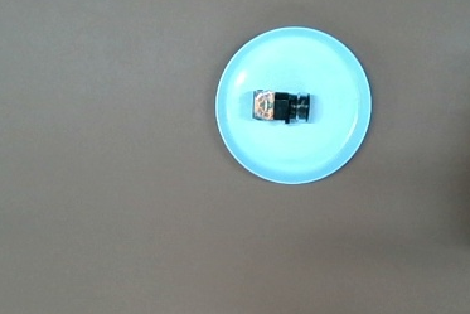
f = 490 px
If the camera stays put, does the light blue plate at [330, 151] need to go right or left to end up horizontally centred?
left
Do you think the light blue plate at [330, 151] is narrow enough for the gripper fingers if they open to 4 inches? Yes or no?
no
